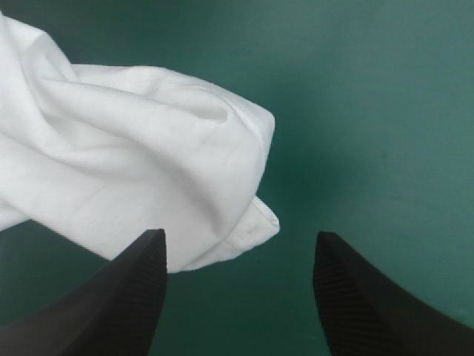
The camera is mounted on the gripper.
Q: In gripper terms, how much left/right and up/down until the tool tip points at the T-shirt at x=133, y=156 in cm?
A: To face the T-shirt at x=133, y=156 head-on, the hand should translate 4.7 centimeters left and 1.8 centimeters up.
Q: How far must you still advance to be level with the T-shirt at x=133, y=156 in cm?
A: Only counting the approach direction, the T-shirt at x=133, y=156 is forward of the fingertip plane by 4.9 centimeters.
